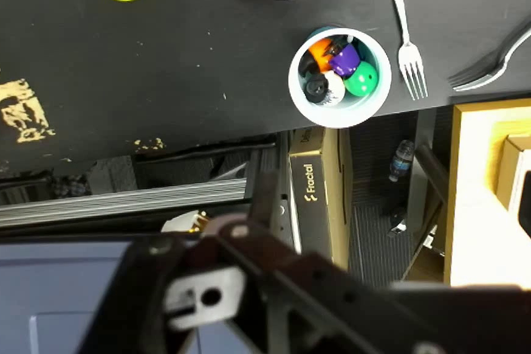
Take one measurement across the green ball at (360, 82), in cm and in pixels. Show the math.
Physical span ≈ 3.3 cm
Endpoints: (351, 93), (374, 68)
Span in the image = √((374 − 351)² + (93 − 68)²) = 34 px
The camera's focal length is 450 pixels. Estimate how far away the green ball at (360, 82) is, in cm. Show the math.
Distance = focal length × physical span / span in the image = 450 × 3.3 / 34 = 43.7 cm
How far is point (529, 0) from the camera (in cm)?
52.9
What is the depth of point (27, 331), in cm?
49.7
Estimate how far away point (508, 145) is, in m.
0.565
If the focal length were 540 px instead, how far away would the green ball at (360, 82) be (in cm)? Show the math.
Distance = focal length × physical span / span in the image = 540 × 3.3 / 34 = 52.4 cm
